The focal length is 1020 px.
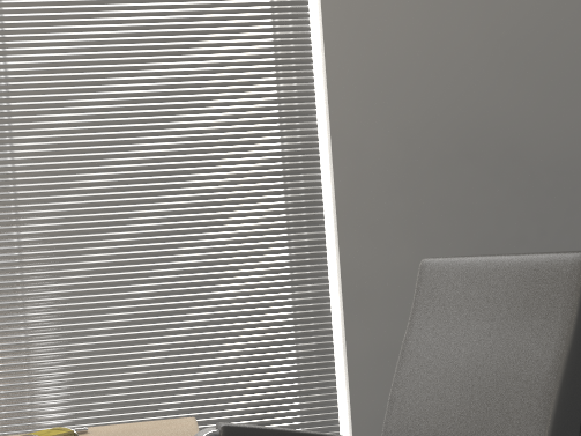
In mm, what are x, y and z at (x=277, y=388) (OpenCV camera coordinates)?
(-39, 521, 3127)

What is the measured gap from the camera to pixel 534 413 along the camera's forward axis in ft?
4.81

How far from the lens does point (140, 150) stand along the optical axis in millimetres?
3098

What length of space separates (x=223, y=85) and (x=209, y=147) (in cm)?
19

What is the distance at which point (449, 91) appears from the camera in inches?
125

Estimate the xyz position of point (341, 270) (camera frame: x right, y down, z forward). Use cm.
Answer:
(15, 16, 310)

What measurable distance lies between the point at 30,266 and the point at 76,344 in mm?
266

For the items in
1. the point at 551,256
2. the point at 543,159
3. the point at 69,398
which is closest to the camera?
the point at 551,256

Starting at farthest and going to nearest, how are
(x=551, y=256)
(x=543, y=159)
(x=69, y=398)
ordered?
(x=543, y=159) > (x=69, y=398) > (x=551, y=256)

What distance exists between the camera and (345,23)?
10.3ft

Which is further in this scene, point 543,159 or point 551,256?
point 543,159

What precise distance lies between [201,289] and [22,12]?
0.97 metres

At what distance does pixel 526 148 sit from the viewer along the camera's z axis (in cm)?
321

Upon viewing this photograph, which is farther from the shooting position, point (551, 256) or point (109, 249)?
point (109, 249)

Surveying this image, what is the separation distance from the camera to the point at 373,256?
312cm

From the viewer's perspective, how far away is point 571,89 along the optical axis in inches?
128

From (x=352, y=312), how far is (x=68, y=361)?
860mm

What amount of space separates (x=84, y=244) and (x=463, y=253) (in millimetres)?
1154

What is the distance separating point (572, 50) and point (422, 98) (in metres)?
0.52

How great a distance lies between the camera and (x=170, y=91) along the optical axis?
3.11 m

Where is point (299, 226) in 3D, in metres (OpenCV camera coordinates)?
(0.03, 0.03, 3.16)

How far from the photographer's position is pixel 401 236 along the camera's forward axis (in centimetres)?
314
